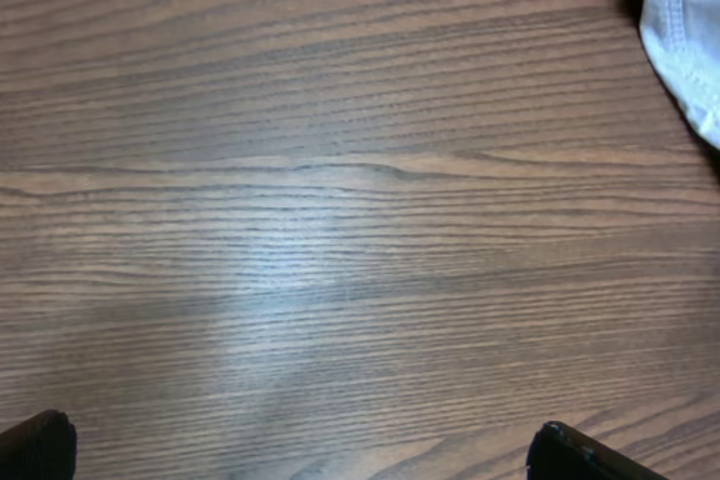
How far the fingers are from the cloth @ <710, 37>? Tell me briefly.
Around 16.4 in to the cloth @ <710, 37>.
